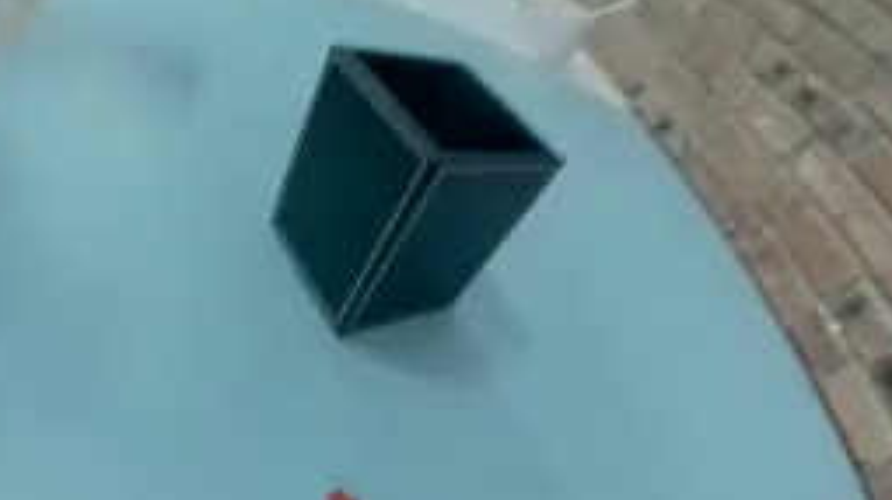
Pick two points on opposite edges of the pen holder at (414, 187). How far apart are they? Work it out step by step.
Actual size ≈ 13.8 cm
Edges: (308, 284), (473, 75)
Size in pixels = √((473 − 308)² + (284 − 75)²) = 266 px
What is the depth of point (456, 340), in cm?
29.2
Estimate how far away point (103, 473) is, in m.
0.18
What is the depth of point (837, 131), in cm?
46.1
